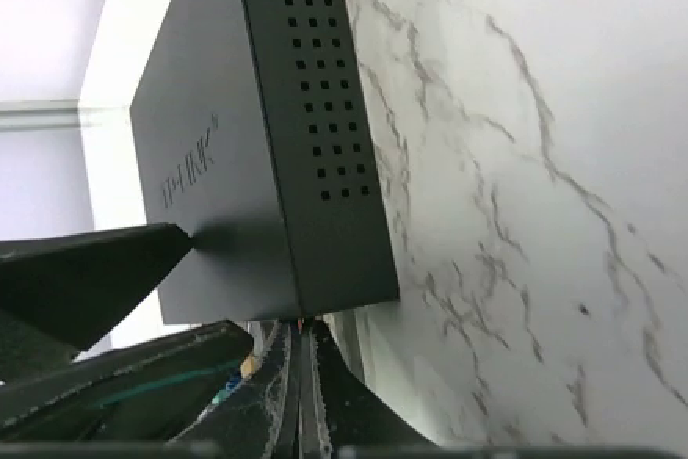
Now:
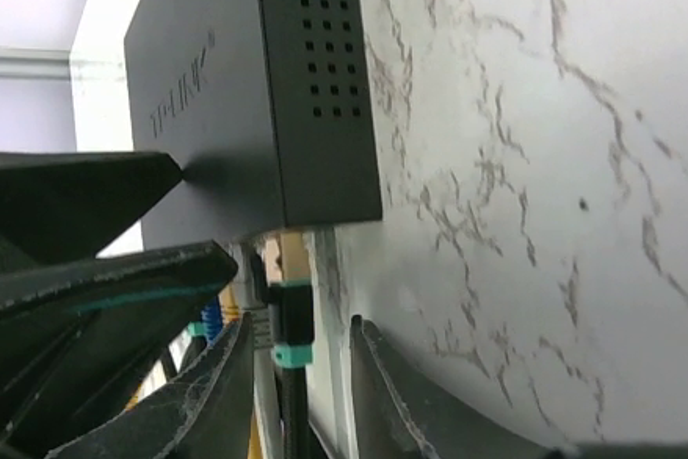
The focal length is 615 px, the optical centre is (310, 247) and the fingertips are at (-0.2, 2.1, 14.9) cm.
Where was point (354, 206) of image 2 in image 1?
[369, 289]
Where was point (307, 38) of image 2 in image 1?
[311, 122]
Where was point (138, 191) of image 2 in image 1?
[151, 264]
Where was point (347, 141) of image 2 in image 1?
[357, 223]
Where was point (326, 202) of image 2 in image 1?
[340, 287]
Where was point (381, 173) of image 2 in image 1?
[394, 255]
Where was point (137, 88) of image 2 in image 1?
[145, 156]
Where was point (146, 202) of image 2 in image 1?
[159, 273]
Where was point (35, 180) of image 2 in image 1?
[48, 265]
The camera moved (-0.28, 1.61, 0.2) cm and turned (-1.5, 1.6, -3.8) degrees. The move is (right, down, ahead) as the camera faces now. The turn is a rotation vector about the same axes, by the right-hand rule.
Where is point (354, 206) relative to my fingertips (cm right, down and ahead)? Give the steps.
Same point in image 1: (369, 289)
Lens distortion: small
Without the rotation = (369, 289) rotated by (1.5, -1.6, 3.8) degrees = (349, 276)
Shift in y = 276 - 206 = 70 px
Pixels from centre = 276 - 247 = 29 px
Depth = (focal length * move down - pixels from centre * move ahead) / shift = (615 * 1.61 - 29 * 0.2) / 70 = (990.15 - 5.8) / 70 = 984.35 / 70 = 14.1 cm
Right of the camera = (x - centre x) * depth / focal length = (354 - 310) * 14.1 / 615 = 1.0 cm
Down from the camera = (y - centre y) * depth / focal length = (206 - 247) * 14.1 / 615 = -0.9 cm
From the fingertips = (right, down, depth) - fingertips = (1.0, -0.9, 14.1) - (-0.2, 2.1, 14.9) = (1.2, -3.0, -0.8) cm
Would closing now pinch that exact spot? no
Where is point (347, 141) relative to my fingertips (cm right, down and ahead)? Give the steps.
Same point in image 1: (357, 223)
Lens distortion: small
Without the rotation = (357, 223) rotated by (1.5, -1.6, 3.8) degrees = (342, 210)
Shift in y = 210 - 141 = 69 px
Pixels from centre = 210 - 247 = -37 px
Depth = (focal length * move down - pixels from centre * move ahead) / shift = (615 * 1.61 - (-37) * 0.2) / 69 = (990.15 - (-7.4)) / 69 = 997.55 / 69 = 14.5 cm
Right of the camera = (x - centre x) * depth / focal length = (347 - 310) * 14.5 / 615 = 0.9 cm
Down from the camera = (y - centre y) * depth / focal length = (141 - 247) * 14.5 / 615 = -2.5 cm
From the fingertips = (right, down, depth) - fingertips = (0.9, -2.5, 14.5) - (-0.2, 2.1, 14.9) = (1.1, -4.6, -0.4) cm
Would closing now pinch that exact spot? no
